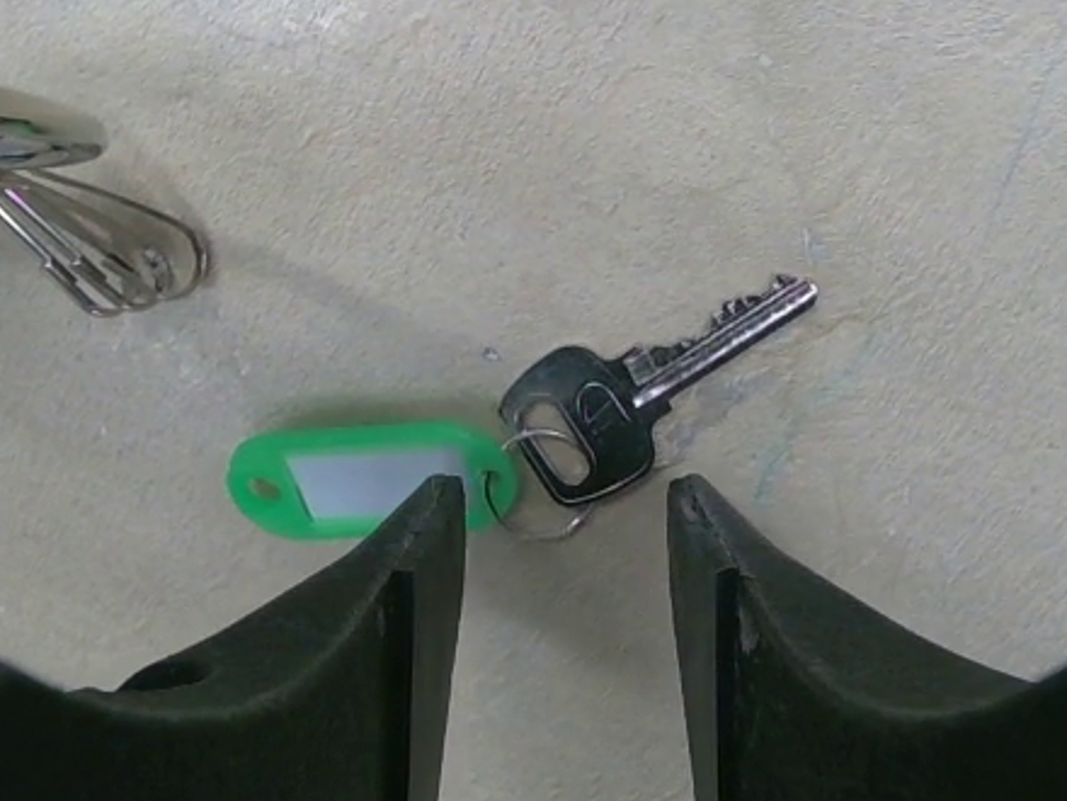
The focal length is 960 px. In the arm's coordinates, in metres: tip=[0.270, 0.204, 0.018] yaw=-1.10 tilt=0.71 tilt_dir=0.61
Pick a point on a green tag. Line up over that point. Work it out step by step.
Green tag: pixel (309, 484)
Where the gripper would land: (569, 483)
Error right in the picture ≈ -0.043 m
Error up in the picture ≈ -0.001 m
Picture right, in the arm's axes = (cos(yaw), sin(yaw)) = (cos(-1.10), sin(-1.10)) = (0.454, -0.891)
Picture up, in the arm's axes = (-sin(yaw), cos(yaw)) = (0.891, 0.454)
Move = error right · picture right + error up · picture up = -0.043 · (0.454, -0.891) + (-0.001) · (0.891, 0.454) = (-0.020, 0.038) m
New position = tip + move = (0.270, 0.204) + (-0.020, 0.038) = (0.250, 0.242) m
Length of the move = √((-0.020)² + 0.038²) = 0.043 m
Already lined up (within 0.02 m)? 0.043 ≥ 0.02, so no
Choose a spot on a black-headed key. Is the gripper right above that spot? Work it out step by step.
Black-headed key: pixel (612, 404)
Where the gripper would land: (569, 483)
Error right in the picture ≈ 0.007 m
Error up in the picture ≈ 0.013 m
Picture right, in the arm's axes = (cos(yaw), sin(yaw)) = (cos(-1.10), sin(-1.10)) = (0.454, -0.891)
Picture up, in the arm's axes = (-sin(yaw), cos(yaw)) = (0.891, 0.454)
Move = error right · picture right + error up · picture up = 0.007 · (0.454, -0.891) + 0.013 · (0.891, 0.454) = (0.015, 0.000) m
New position = tip + move = (0.270, 0.204) + (0.015, 0.000) = (0.285, 0.204) m
Length of the move = √(0.015² + 0.000²) = 0.015 m
Lined up (within 0.02 m)? 0.015 < 0.02, so yes
